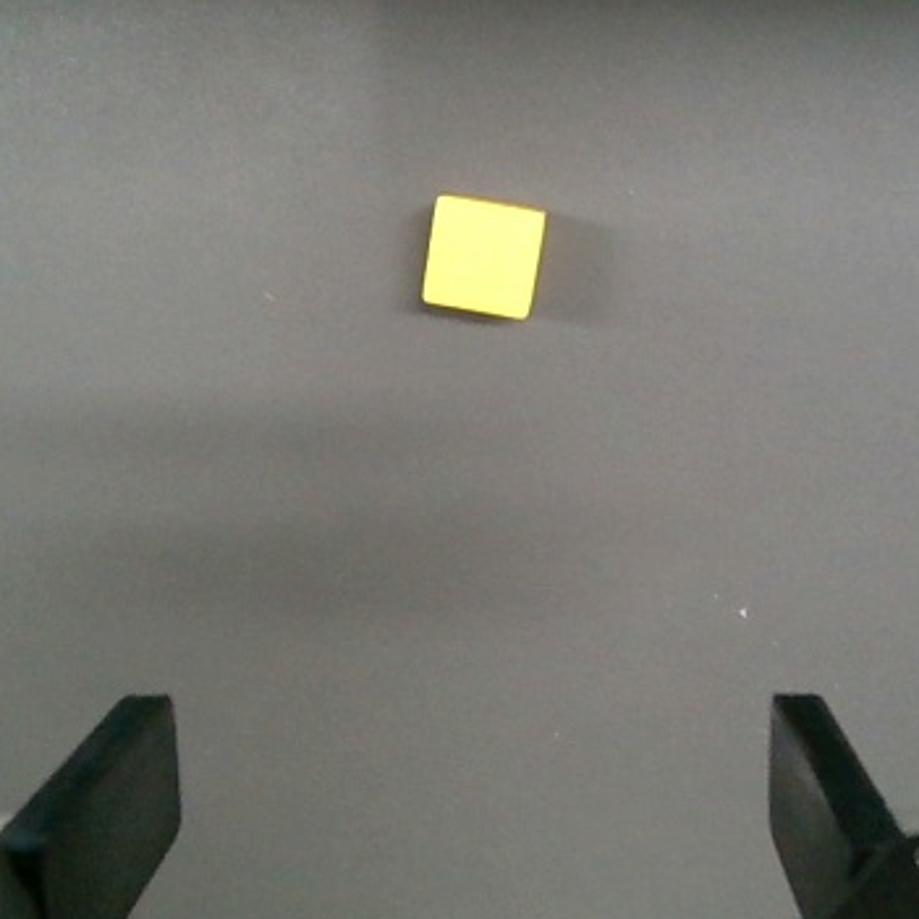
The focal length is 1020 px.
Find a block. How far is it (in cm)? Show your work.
Pixel: (488, 244)
Endpoints: (430, 248), (539, 266)
Apparent size = √((539 - 430)² + (266 - 248)²) = 110 px
Actual size ≈ 5.0 cm
Depth = focal length · actual size / apparent size = 1020 · 5.0 / 110 = 46.4 cm
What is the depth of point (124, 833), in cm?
13.2
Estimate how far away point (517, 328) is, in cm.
52.2
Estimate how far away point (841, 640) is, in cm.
54.6
